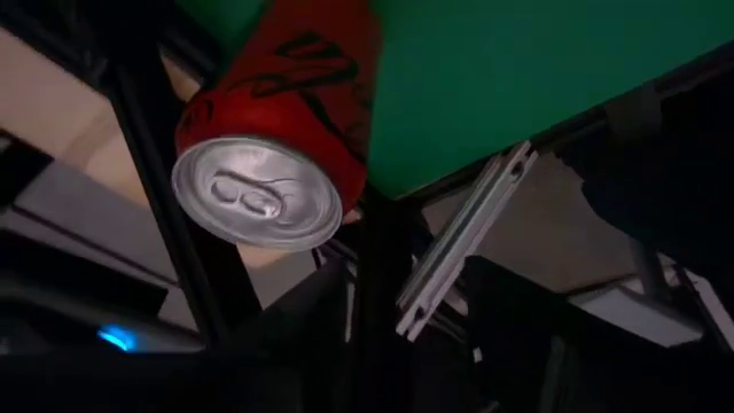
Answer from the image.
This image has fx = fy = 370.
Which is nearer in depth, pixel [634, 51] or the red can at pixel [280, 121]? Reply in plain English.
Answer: Going with the red can at pixel [280, 121].
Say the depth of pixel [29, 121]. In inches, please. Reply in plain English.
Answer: Around 10.2 inches.
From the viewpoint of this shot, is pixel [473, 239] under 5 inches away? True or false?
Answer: False.
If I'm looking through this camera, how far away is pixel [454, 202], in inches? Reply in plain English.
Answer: Approximately 10.9 inches.
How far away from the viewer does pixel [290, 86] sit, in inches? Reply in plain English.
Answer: 4.4 inches, roughly.
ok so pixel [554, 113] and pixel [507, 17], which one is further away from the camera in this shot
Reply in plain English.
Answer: Pixel [554, 113] sits farther back.
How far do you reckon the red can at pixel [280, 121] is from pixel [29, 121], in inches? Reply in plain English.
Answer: Straight line: 10.5 inches.
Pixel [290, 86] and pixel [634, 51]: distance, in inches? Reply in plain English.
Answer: The distance is about 7.3 inches.
